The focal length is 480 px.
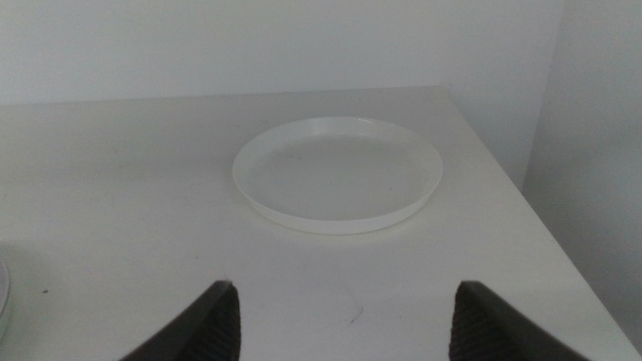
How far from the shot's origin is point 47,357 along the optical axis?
0.281m

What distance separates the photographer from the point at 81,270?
34.7cm

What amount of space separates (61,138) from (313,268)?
35.9 centimetres

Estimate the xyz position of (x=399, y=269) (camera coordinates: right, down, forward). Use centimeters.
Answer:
(5.5, 6.2, 33.5)

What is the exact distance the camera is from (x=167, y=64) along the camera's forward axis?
0.597 metres

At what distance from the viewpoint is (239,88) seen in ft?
2.031

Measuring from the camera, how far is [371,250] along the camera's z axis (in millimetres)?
355

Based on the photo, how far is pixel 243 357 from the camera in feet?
0.906

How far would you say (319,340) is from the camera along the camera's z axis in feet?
0.935

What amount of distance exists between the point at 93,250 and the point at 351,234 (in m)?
0.198

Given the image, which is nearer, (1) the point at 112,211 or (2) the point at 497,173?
(1) the point at 112,211

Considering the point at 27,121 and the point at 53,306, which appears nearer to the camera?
the point at 53,306

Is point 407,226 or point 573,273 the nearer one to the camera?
point 573,273

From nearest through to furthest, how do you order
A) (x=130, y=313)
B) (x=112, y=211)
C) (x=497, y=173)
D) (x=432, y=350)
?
(x=432, y=350) → (x=130, y=313) → (x=112, y=211) → (x=497, y=173)

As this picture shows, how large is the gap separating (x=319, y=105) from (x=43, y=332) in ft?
1.271

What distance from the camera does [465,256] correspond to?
0.345 metres

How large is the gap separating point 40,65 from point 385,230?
0.484m

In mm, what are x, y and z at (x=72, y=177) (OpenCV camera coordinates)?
(-237, -2, 459)

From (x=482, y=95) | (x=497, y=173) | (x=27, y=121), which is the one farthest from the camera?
(x=482, y=95)

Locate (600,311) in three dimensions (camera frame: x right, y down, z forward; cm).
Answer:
(17.1, 8.1, 29.7)

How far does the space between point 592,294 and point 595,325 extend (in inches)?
1.10

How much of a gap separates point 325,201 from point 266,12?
28.1 cm

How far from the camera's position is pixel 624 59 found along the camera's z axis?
485mm
